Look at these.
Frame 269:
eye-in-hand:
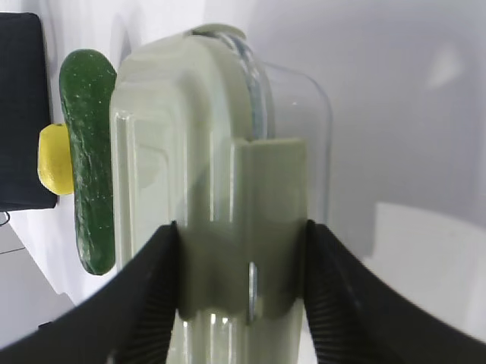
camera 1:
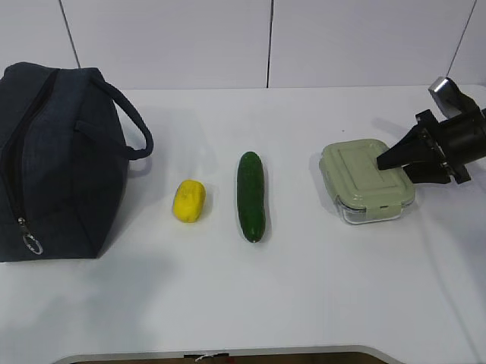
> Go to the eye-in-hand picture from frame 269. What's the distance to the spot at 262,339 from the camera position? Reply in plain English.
The estimated depth of the spot at 262,339 from the camera is 9.2cm.
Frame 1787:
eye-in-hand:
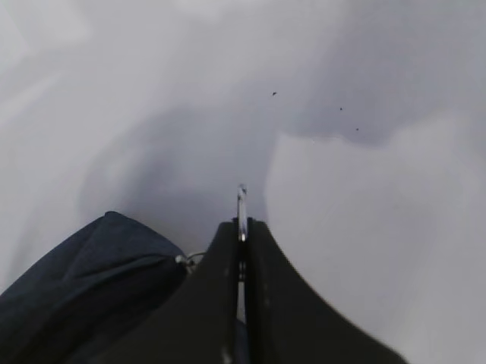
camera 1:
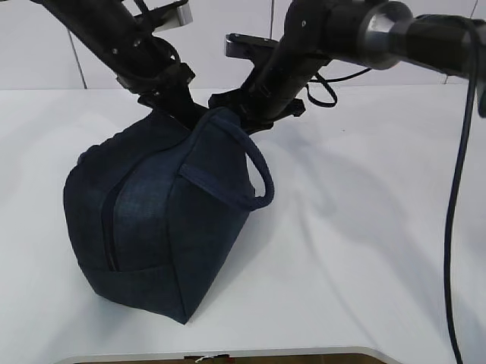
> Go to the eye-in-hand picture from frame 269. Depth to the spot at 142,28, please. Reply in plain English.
The spot at 142,28 has a depth from the camera of 25.3cm.
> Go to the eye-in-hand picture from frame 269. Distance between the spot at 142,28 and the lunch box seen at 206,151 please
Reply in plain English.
The lunch box seen at 206,151 lies at a distance from the spot at 142,28 of about 19.2cm.
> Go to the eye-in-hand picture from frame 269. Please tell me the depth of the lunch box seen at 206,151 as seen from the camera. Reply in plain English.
The distance from the camera to the lunch box seen at 206,151 comes out to 9.4cm.
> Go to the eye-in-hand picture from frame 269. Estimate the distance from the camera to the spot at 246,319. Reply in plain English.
The camera sees the spot at 246,319 at a depth of 9.1cm.
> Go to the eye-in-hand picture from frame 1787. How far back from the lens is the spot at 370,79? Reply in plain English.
The photo places the spot at 370,79 at a depth of 18.5cm.
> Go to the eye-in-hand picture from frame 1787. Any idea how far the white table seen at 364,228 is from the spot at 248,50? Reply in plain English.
A string stretched from the white table seen at 364,228 to the spot at 248,50 would measure 11.1cm.
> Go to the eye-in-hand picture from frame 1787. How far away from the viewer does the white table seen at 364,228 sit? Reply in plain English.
Measured from the camera, the white table seen at 364,228 is 18.2cm away.
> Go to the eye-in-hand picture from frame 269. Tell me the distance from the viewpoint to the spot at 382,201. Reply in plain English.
The camera sees the spot at 382,201 at a depth of 13.7cm.
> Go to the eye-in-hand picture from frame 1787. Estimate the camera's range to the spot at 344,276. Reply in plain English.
The spot at 344,276 lies at roughly 18.3cm from the camera.
